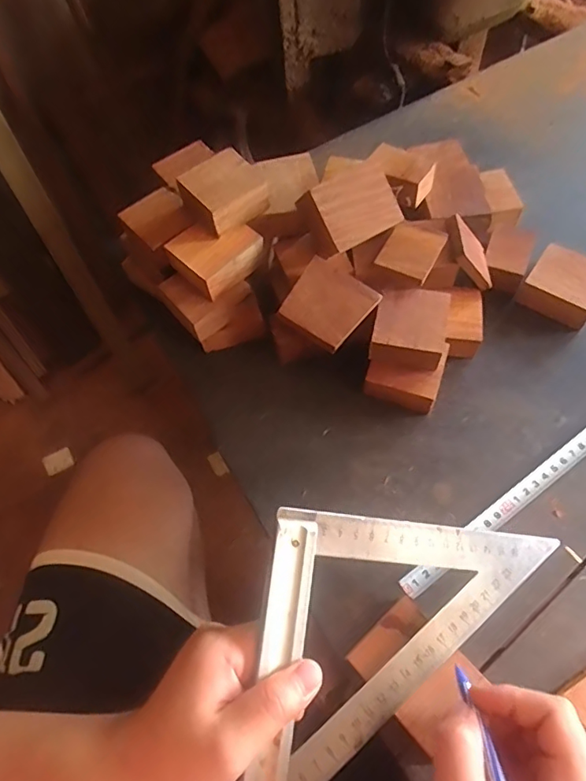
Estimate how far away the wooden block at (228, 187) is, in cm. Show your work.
Edge pixels: (193, 216), (259, 174)
Physical size ≈ 6.4 cm
Size in the image = √((259 − 193)² + (216 − 174)²) = 78 px
Focal length ≈ 510 px
Distance = focal length × physical size / size in the image = 510 × 6.4 / 78 = 41.8 cm
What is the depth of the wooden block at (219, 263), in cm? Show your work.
Edge pixels: (183, 277), (252, 229)
Physical size ≈ 6.9 cm
Size in the image = √((252 − 183)² + (277 − 229)²) = 84 px
Distance = focal length × physical size / size in the image = 510 × 6.9 / 84 = 41.9 cm
